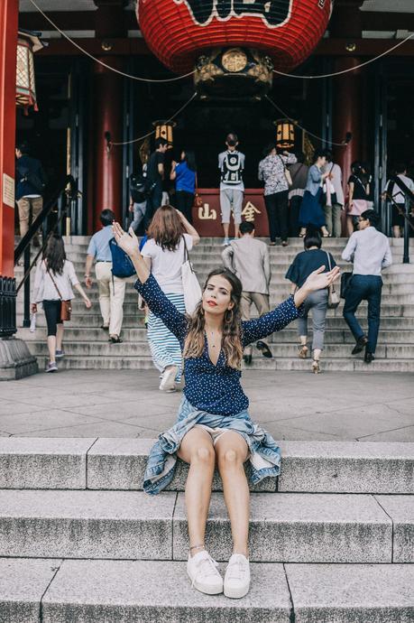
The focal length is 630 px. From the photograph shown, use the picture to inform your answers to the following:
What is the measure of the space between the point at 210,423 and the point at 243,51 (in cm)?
530

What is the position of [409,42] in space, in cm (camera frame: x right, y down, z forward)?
(367, -485, 1142)

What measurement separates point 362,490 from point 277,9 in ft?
16.8

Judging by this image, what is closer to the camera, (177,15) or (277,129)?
(177,15)

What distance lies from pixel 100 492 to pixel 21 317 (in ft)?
17.2

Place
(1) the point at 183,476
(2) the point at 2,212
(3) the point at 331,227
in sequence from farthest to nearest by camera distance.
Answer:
(3) the point at 331,227 → (2) the point at 2,212 → (1) the point at 183,476

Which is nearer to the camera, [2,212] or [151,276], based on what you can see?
[151,276]

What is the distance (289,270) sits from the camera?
23.2 feet

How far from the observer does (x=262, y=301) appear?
7098 millimetres

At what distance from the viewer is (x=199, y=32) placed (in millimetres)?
6680

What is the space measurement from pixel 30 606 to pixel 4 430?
4.83 ft

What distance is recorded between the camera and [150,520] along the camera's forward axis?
298 cm

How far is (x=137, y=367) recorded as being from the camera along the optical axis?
7098 millimetres

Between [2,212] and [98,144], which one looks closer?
[2,212]

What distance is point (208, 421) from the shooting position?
3199 millimetres

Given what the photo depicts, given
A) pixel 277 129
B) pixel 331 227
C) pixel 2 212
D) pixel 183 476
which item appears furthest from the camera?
pixel 277 129

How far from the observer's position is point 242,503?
2.78 metres

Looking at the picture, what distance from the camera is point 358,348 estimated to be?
7059mm

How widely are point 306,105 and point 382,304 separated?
7548 millimetres

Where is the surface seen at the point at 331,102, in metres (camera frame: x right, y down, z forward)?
(2.22, -3.73, 11.29)

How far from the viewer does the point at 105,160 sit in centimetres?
1150

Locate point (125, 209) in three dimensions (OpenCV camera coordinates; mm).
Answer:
(-1511, -1888, 11758)

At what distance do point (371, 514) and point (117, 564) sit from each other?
1.23 m
